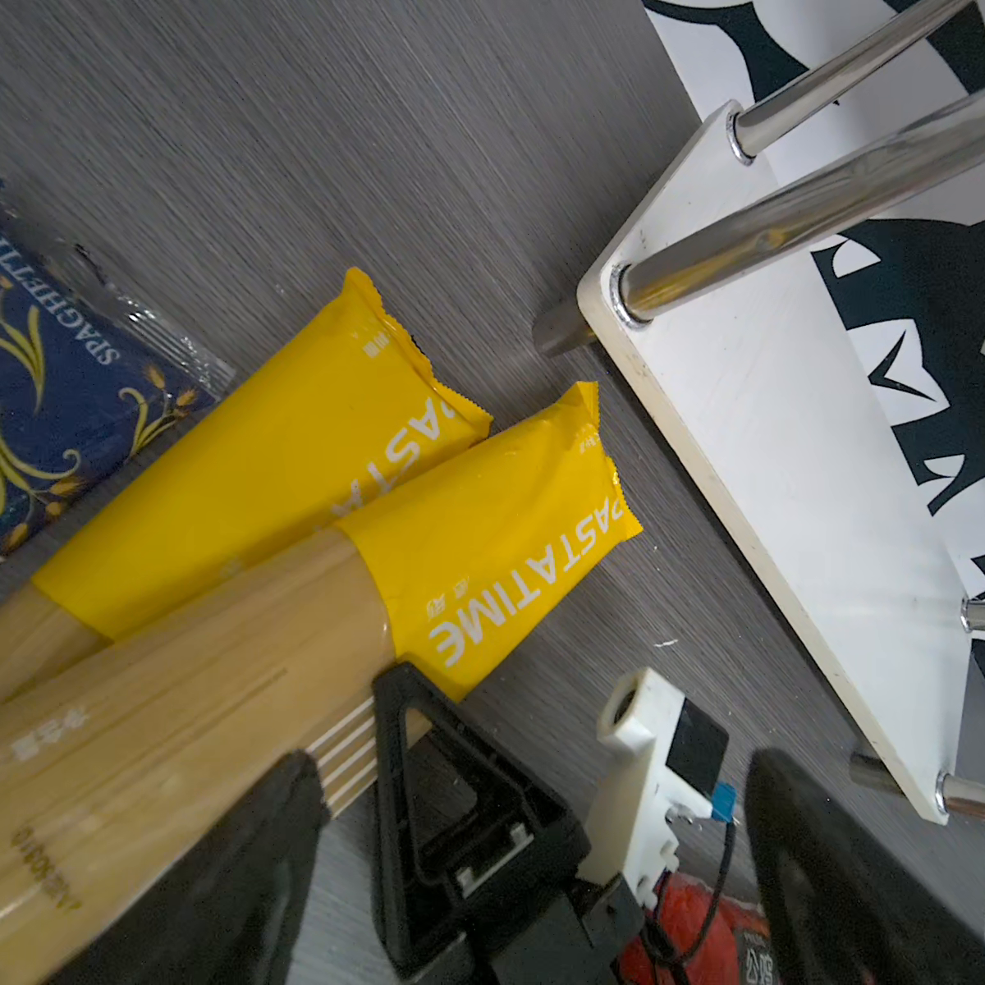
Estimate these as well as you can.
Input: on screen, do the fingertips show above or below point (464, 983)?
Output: above
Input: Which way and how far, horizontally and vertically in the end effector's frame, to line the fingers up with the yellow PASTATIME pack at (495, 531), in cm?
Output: left by 1.2 centimetres; down by 3.7 centimetres
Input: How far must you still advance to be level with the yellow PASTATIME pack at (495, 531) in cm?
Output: 13.5 centimetres
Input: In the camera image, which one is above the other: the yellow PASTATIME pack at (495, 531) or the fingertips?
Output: the yellow PASTATIME pack at (495, 531)
